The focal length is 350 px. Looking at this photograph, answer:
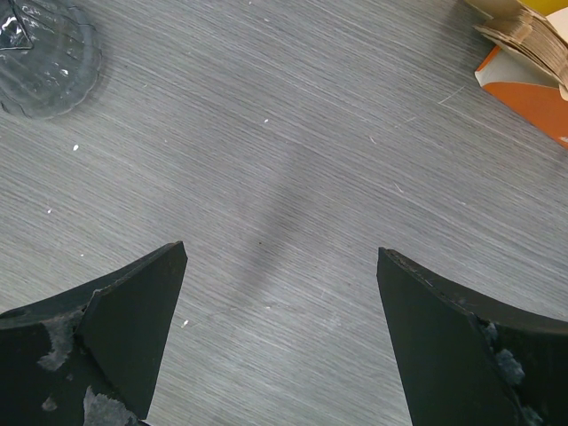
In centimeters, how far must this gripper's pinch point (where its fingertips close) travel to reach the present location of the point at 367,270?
17.7

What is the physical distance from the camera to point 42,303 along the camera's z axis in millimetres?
84

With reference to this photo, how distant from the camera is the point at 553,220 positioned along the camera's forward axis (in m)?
0.30

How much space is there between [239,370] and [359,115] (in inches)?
9.84

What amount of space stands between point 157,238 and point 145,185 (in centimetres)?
4.9

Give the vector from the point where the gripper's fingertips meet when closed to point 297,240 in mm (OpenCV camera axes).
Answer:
(14, 6, 158)

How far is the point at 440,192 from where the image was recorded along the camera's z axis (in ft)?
1.00

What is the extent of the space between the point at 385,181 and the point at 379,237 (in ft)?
0.16

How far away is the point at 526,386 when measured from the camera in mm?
61

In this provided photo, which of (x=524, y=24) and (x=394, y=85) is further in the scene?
(x=394, y=85)

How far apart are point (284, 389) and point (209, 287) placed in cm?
11.3

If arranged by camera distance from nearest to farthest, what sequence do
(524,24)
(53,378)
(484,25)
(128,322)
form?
(53,378) → (128,322) → (524,24) → (484,25)

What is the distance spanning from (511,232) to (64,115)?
0.41 metres

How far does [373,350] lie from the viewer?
1.004 feet

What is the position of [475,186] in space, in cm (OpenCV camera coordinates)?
(16.8, -2.3, 30.6)

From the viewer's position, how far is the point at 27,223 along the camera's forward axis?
30.9 centimetres

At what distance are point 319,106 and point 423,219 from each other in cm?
13.7

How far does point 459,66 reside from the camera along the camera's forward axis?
1.007ft

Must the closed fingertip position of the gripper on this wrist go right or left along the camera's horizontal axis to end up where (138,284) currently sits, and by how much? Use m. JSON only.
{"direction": "left", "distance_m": 0.042}

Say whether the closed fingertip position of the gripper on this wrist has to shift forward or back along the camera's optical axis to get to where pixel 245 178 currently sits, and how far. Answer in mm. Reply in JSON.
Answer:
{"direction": "forward", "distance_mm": 159}

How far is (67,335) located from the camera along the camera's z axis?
0.07 meters

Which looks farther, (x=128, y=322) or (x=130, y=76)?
(x=130, y=76)

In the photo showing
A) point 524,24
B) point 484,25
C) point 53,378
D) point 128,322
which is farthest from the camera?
point 484,25

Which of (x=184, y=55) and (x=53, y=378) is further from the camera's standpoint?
(x=184, y=55)

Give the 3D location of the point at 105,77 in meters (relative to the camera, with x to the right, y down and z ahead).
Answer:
(-0.162, -0.121, 0.310)

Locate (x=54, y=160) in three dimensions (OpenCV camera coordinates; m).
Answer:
(-0.208, -0.047, 0.309)

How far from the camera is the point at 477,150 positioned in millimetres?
306
